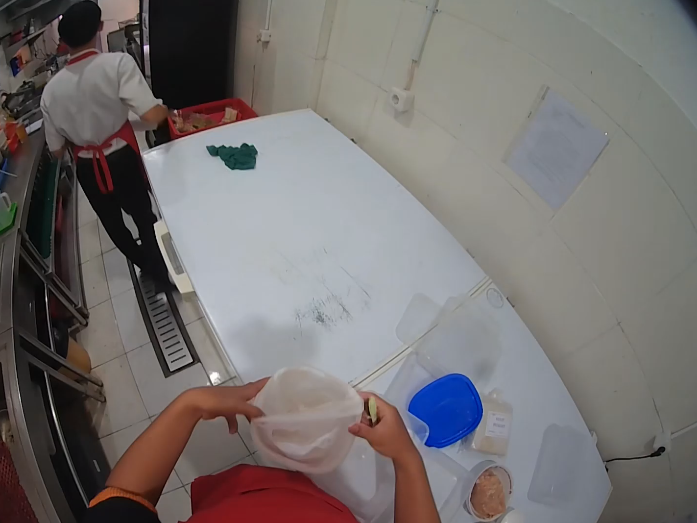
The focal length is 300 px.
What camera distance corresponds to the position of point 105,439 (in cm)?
106.2

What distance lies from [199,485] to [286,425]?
9.62 inches

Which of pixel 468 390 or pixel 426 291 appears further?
pixel 426 291

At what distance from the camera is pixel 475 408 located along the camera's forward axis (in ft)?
1.998

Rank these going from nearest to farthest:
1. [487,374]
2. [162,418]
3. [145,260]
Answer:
[162,418] → [487,374] → [145,260]

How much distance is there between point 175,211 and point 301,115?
0.824m

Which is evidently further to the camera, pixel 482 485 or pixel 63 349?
pixel 63 349

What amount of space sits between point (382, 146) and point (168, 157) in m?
0.870

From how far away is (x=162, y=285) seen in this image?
1.559 m

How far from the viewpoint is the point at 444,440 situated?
60.6cm

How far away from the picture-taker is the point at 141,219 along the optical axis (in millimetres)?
1335

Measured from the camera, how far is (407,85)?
97.8cm

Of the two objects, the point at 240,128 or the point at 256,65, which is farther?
the point at 256,65

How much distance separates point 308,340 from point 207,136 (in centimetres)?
92.6

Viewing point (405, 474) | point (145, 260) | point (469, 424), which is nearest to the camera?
point (405, 474)

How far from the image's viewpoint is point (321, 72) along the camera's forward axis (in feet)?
4.324

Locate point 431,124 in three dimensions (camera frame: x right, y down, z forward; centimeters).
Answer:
(31.3, -49.3, 98.5)

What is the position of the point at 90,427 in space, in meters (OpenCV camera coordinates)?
(-1.298, 0.845, 0.928)

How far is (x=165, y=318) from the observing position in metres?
1.483

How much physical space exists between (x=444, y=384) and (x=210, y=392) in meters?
0.494

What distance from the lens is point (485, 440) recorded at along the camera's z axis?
577 mm

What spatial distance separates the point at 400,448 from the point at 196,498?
0.374 metres

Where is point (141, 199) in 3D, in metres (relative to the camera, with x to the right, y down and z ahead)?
(-1.064, -0.347, 1.283)
